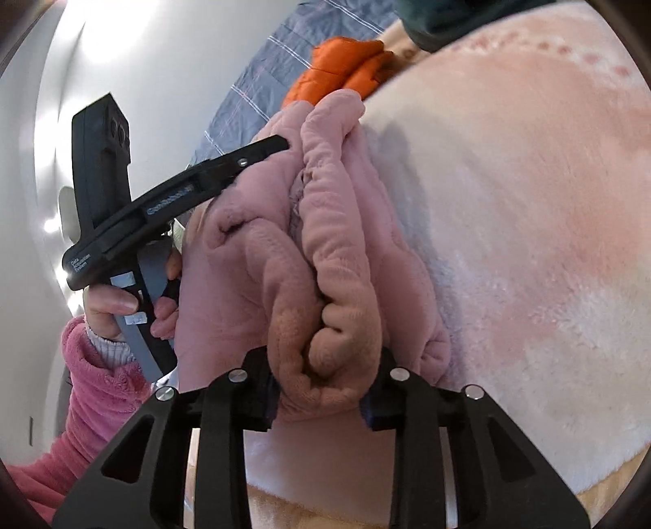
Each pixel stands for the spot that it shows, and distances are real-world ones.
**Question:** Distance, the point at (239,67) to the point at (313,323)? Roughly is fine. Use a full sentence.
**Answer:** The actual distance between the point at (239,67) and the point at (313,323) is close to 1.38 m.

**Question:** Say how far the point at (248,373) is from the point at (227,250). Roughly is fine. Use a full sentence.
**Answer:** The segment joining the point at (248,373) and the point at (227,250) has a length of 0.06 m.

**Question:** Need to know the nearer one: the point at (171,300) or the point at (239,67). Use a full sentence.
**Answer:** In the depth comparison of the point at (171,300) and the point at (239,67), the closer one is the point at (171,300).

